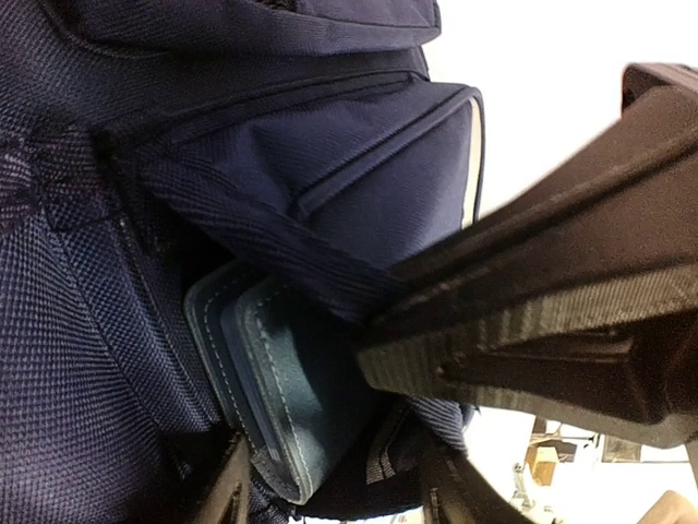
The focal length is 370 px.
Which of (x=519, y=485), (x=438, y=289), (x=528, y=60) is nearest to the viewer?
(x=438, y=289)

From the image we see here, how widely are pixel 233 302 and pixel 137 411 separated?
0.111 feet

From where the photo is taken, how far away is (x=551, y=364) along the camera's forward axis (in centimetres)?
6.4

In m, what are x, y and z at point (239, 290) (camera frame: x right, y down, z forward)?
(-0.022, 0.008, 0.078)

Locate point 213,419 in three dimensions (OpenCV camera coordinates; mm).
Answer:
(-32, 41, 84)

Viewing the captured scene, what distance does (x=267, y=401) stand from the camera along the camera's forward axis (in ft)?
0.255

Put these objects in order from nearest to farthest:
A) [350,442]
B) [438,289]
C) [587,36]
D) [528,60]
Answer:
[438,289] → [350,442] → [587,36] → [528,60]

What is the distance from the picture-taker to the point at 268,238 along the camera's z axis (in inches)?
2.86

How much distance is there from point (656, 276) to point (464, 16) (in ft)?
1.670

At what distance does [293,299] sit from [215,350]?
0.070 ft

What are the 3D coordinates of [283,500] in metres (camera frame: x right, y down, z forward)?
(-0.018, 0.076, 0.098)

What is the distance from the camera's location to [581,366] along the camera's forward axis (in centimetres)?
6.3

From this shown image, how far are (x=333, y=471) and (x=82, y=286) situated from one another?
0.285ft

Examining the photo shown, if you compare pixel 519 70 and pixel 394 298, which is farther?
pixel 519 70

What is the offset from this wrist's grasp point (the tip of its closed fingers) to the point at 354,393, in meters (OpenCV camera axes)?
(0.004, -0.014, 0.004)

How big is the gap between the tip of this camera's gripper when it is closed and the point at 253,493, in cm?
3.2

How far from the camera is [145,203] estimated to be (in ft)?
0.234

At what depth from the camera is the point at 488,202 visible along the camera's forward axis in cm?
57.7

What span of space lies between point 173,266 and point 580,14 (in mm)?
523

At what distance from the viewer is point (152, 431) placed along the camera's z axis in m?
0.071

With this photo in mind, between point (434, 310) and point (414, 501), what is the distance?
0.216 ft

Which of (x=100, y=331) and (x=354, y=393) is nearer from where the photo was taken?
(x=100, y=331)

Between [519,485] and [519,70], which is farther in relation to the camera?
[519,485]

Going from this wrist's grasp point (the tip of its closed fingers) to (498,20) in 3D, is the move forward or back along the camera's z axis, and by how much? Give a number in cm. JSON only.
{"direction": "forward", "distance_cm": 29.8}

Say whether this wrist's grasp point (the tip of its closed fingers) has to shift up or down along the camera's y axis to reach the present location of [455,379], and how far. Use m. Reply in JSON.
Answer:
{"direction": "up", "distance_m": 0.028}

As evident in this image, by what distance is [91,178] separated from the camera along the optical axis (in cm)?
6.2

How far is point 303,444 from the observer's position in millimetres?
83
